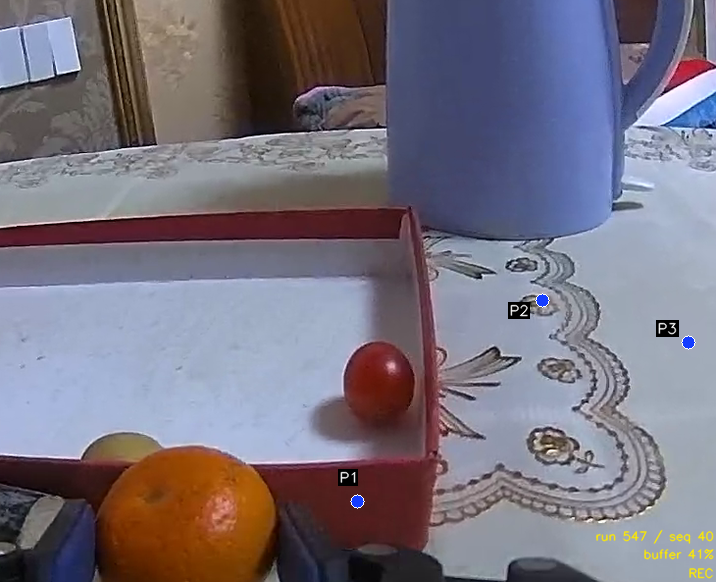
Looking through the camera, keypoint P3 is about 30.6 cm away.
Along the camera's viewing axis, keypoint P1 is 19.0 cm out.
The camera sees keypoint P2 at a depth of 34.3 cm.
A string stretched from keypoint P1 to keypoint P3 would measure 19.3 cm.
